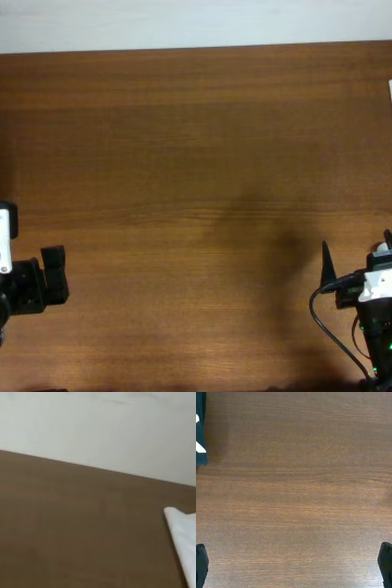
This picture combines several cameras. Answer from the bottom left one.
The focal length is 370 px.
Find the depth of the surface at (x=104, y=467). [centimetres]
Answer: 65.6 cm
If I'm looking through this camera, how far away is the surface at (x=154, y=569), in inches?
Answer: 16.9 in
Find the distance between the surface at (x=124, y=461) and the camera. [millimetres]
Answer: 654 mm
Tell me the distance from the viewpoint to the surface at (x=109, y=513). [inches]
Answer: 20.3 in
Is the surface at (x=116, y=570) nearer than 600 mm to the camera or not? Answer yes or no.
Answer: yes
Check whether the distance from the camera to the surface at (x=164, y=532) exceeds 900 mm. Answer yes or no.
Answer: no
